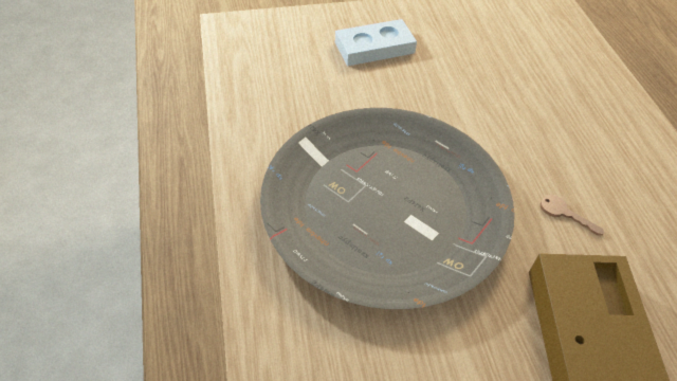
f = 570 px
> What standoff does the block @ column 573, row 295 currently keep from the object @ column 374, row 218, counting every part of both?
2 centimetres
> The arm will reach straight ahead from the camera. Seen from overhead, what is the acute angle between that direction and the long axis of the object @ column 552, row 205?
62°
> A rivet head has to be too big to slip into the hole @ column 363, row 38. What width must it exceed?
2 centimetres
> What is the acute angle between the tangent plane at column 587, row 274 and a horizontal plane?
0°
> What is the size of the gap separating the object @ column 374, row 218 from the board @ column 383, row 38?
8 centimetres
